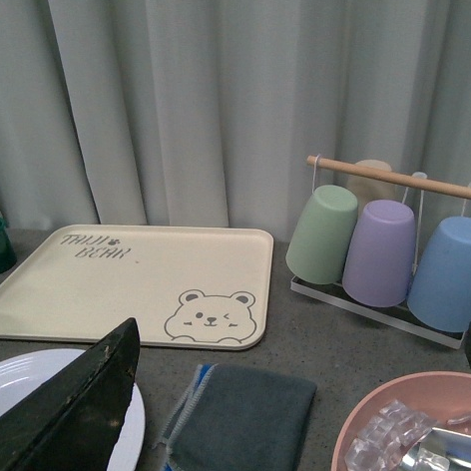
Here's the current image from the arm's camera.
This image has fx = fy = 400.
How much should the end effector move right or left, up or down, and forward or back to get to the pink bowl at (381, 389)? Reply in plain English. 83 millimetres right, 181 millimetres down and 129 millimetres forward, gripper frame.
